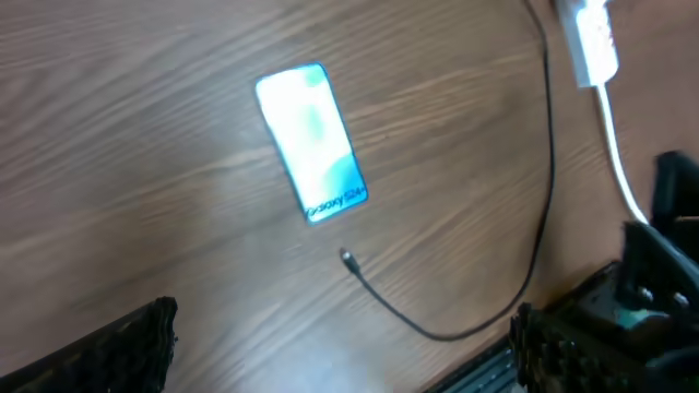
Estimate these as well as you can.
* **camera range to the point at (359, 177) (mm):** 390
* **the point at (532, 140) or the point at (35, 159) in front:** point at (35, 159)
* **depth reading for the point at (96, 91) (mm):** 301
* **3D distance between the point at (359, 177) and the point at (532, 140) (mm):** 261
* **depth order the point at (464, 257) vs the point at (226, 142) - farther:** point at (464, 257)
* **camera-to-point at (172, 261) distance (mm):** 335
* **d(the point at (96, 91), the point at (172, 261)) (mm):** 163
